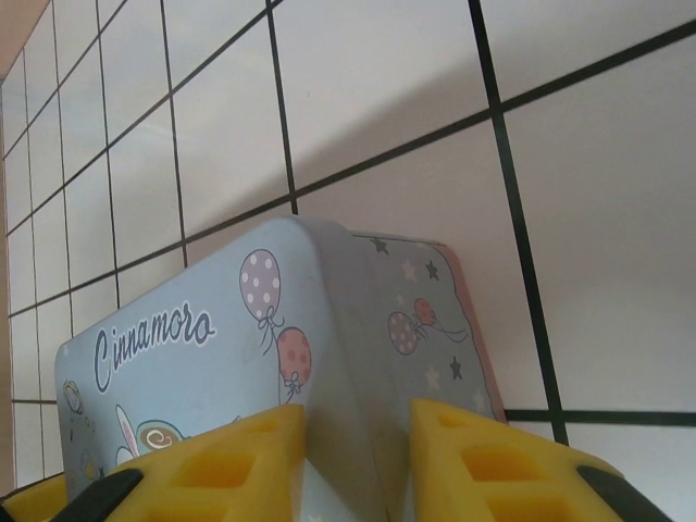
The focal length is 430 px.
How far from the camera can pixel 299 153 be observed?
20.2 centimetres

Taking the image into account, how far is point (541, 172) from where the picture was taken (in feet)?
0.440

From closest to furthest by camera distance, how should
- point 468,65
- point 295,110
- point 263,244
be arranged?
point 263,244
point 468,65
point 295,110

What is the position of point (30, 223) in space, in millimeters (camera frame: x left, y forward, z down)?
(346, 465, -46)

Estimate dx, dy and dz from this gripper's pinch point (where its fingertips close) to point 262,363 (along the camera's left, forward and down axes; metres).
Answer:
(0.022, 0.008, -0.011)

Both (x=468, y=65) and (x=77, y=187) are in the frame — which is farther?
(x=77, y=187)

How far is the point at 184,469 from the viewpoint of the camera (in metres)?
0.066

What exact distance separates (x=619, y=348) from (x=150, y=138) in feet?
0.976

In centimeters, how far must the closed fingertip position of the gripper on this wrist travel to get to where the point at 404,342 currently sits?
2.5

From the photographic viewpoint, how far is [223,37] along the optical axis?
242 mm

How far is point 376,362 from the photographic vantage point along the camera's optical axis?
9.2cm

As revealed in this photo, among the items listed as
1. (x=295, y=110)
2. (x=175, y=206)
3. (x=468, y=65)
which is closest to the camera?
(x=468, y=65)

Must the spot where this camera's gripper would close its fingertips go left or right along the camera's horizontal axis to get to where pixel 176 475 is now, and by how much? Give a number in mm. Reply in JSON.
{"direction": "left", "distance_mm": 28}

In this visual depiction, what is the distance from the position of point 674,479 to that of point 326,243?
0.111 metres

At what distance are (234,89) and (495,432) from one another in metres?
0.222

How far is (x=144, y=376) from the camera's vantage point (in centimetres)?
13.9

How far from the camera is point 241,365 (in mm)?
107

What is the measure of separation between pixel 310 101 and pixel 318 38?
0.028 m

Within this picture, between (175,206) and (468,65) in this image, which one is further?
(175,206)

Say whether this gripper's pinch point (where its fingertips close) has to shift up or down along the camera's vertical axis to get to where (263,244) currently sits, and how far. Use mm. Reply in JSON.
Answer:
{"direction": "up", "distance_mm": 40}

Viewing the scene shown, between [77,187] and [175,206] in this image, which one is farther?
[77,187]

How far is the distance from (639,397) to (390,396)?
77 mm

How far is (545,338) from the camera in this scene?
0.133 meters

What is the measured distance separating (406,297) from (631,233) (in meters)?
0.066

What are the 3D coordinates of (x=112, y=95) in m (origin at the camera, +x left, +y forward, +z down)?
(0.186, 0.336, -0.135)

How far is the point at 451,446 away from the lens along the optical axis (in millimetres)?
70

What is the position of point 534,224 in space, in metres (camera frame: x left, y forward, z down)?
(-0.059, 0.135, -0.013)
